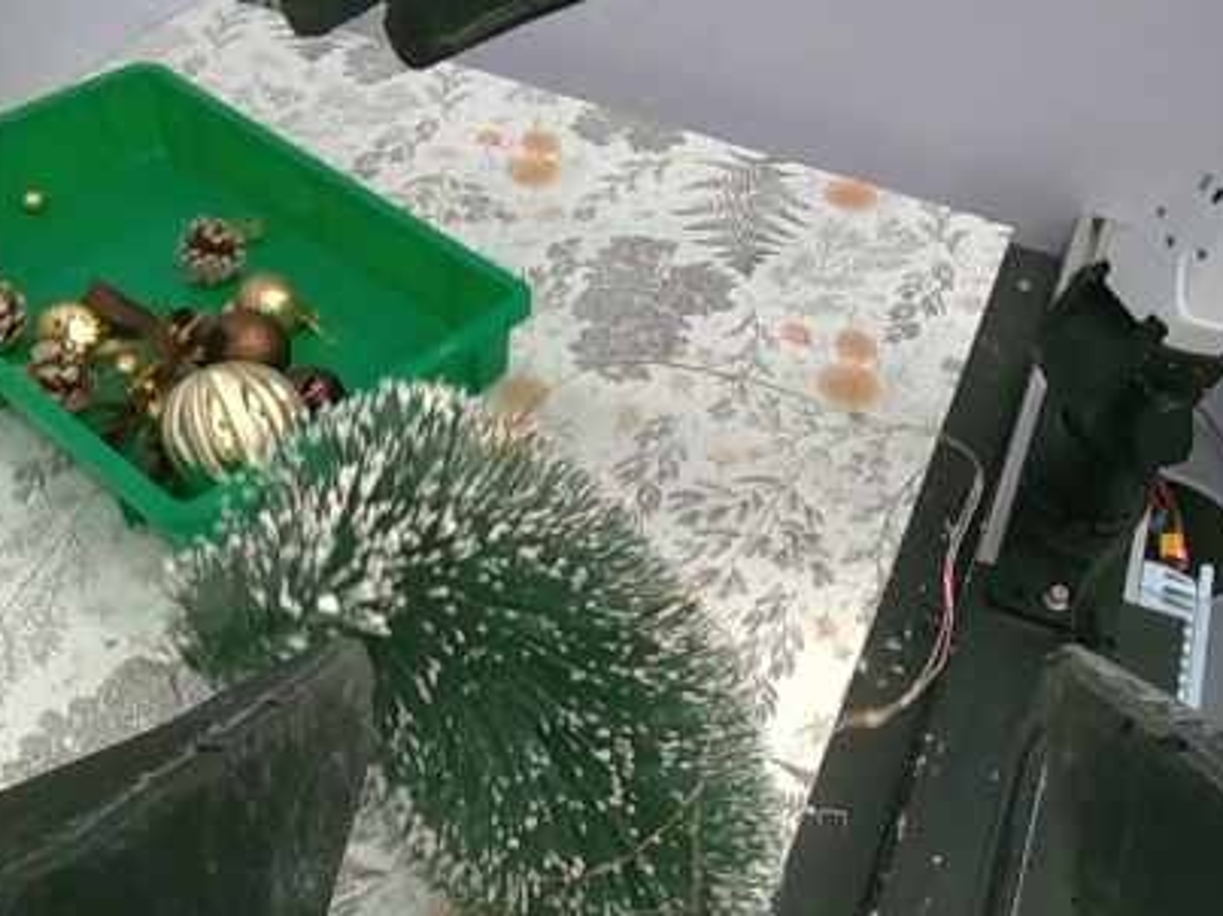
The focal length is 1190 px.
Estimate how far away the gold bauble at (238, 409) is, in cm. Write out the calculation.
Real span: about 6.8 cm
Edge pixels: (165, 447), (290, 384)
Apparent span = sqrt((290 - 165)^2 + (447 - 384)^2) = 140 px
Distance from the camera = focal length * real span / apparent span = 1190 * 6.8 / 140 = 57.8 cm
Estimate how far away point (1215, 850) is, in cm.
9.7
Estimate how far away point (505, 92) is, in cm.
94.8
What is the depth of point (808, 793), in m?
0.56
